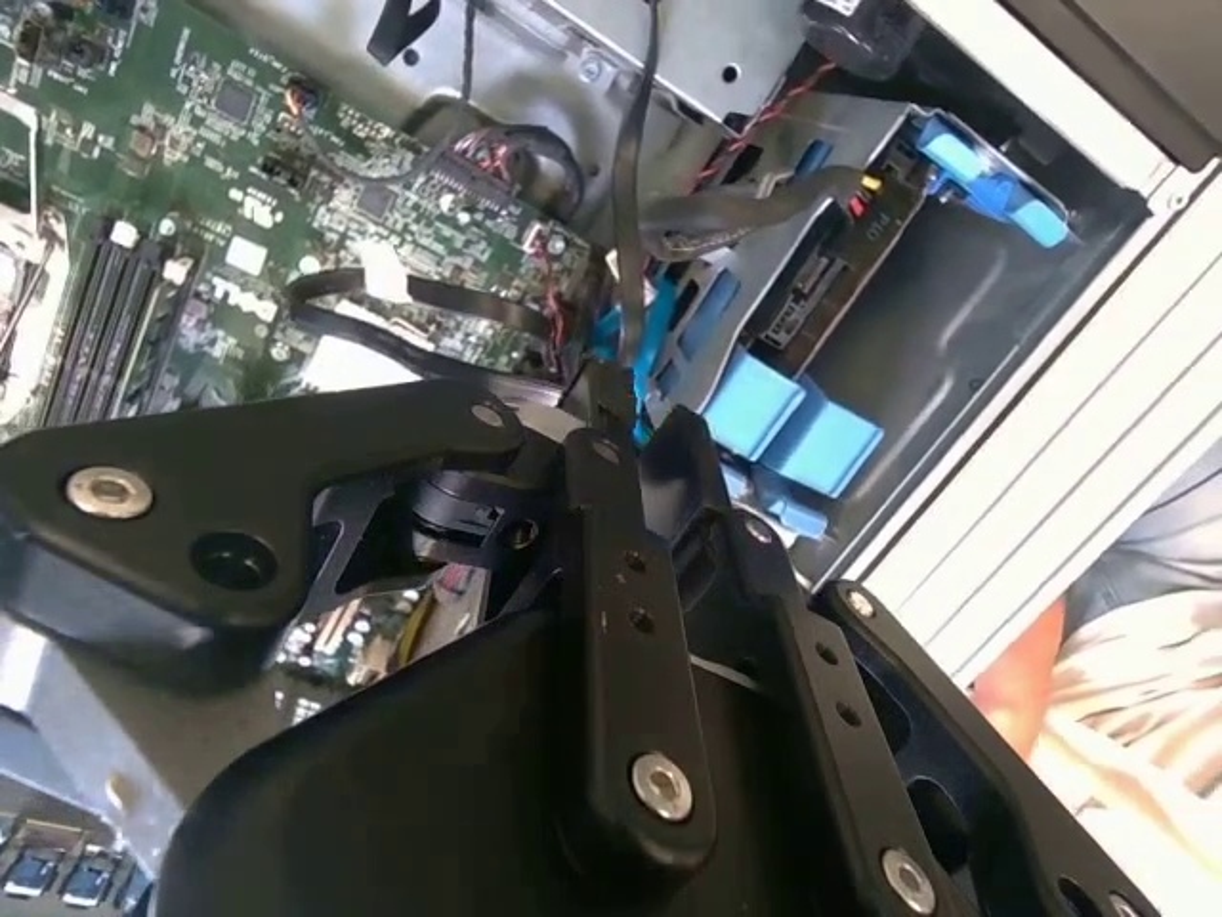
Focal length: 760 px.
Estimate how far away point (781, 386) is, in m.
0.21
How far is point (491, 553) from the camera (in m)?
0.11
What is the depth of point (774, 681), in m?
0.09
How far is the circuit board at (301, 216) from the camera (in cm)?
29.2
